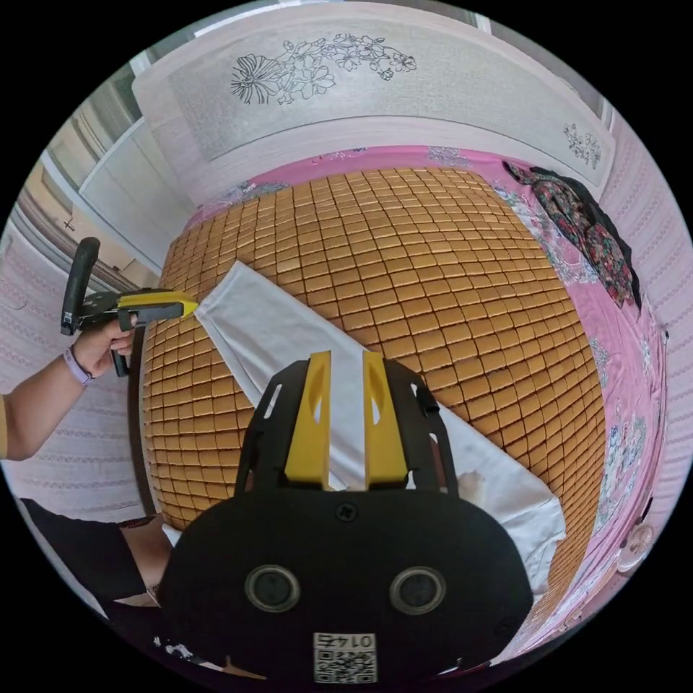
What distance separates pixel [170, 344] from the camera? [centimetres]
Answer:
28.0 cm
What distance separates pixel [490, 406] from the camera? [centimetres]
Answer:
21.0 cm
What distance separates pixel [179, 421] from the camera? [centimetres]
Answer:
23.9 cm
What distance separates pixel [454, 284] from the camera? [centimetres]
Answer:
26.1 cm
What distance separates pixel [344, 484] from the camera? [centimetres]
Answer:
20.3 cm
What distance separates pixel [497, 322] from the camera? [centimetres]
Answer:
23.9 cm
